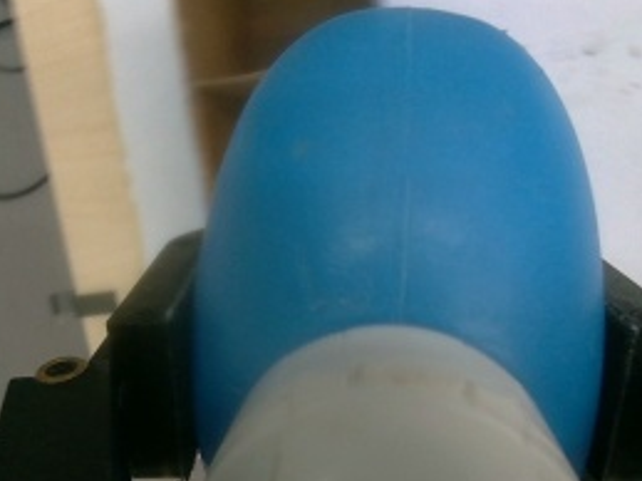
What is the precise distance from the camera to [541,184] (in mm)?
77

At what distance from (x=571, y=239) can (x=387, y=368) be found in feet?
0.119

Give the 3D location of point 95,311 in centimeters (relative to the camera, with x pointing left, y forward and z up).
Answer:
(21.2, 50.2, -6.6)

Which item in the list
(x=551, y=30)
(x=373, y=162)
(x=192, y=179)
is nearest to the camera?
(x=373, y=162)

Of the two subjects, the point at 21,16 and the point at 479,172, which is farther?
the point at 21,16

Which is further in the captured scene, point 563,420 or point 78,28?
point 78,28

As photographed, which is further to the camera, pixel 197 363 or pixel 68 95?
pixel 68 95

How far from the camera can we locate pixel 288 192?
76 millimetres

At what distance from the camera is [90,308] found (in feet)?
1.647

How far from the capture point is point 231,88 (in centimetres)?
27.2

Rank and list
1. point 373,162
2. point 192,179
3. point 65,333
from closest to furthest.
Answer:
1. point 373,162
2. point 192,179
3. point 65,333

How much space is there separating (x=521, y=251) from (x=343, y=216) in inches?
0.98

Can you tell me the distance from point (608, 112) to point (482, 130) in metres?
0.380

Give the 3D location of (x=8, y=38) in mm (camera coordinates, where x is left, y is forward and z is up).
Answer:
(682, 1168, 441)

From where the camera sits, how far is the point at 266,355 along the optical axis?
7.3cm

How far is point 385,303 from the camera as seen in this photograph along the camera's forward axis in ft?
0.230

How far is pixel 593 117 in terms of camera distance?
0.400 m

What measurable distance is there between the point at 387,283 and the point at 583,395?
1.36 inches

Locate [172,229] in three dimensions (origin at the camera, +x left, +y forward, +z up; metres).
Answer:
(0.129, 0.468, 0.010)

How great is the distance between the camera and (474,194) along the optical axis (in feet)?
0.242

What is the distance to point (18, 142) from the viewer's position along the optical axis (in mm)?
1200

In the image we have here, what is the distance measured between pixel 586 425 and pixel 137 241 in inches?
17.96

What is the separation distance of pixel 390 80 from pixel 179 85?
1.329 feet
